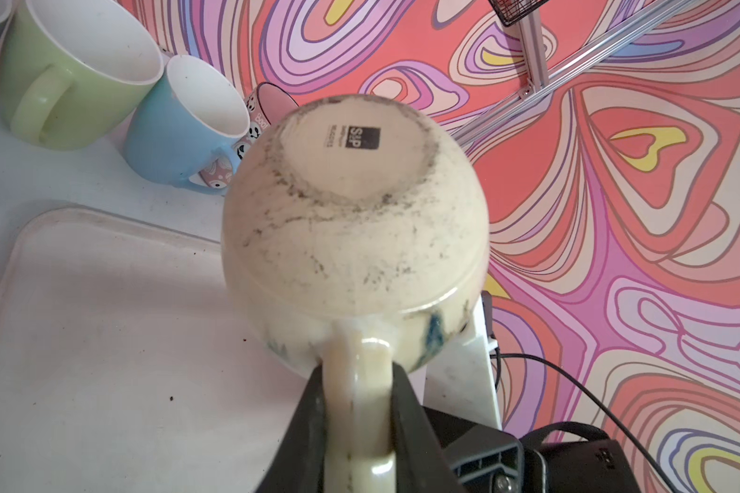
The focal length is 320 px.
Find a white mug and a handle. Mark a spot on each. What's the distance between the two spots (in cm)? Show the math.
White mug: at (354, 238), depth ≈ 7.9 cm
Handle: at (49, 85), depth ≈ 18.9 cm
Difference across the image ≈ 19.8 cm
Depth difference = 18.9 - 7.9 = 11.0 cm
Total distance = √(difference across the image² + depth difference²) = √(19.8² + 11.0²) = 22.7 cm
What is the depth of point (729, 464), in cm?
46.1
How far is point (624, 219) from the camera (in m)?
0.596
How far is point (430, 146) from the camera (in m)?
0.099
